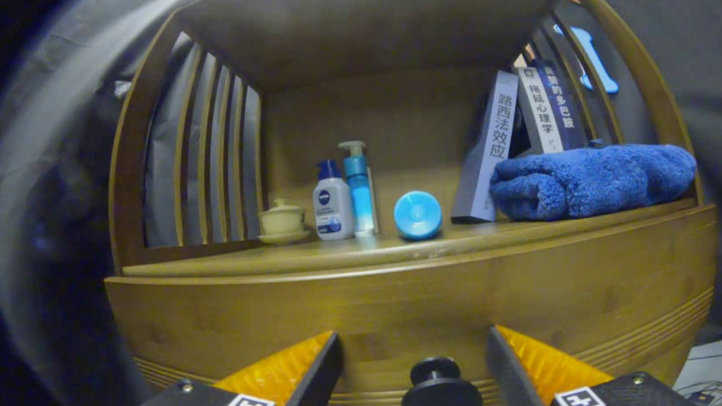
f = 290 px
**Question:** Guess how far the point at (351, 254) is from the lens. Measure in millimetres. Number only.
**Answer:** 164

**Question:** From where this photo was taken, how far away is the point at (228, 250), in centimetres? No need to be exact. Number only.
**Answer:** 39

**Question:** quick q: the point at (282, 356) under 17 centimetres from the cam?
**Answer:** yes

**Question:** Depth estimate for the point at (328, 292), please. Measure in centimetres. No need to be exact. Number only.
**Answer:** 15

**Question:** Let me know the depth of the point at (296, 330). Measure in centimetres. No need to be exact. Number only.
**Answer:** 15

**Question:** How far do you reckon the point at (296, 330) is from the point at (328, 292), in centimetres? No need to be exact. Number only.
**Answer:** 4

